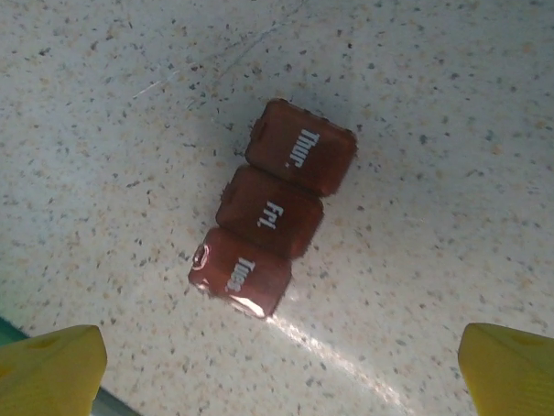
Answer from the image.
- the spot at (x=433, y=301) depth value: 16.2 centimeters
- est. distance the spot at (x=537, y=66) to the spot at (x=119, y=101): 18.5 centimeters
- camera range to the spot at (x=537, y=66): 14.7 centimeters
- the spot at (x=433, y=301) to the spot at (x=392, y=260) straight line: 2.6 centimeters
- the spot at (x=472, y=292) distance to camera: 15.9 centimeters
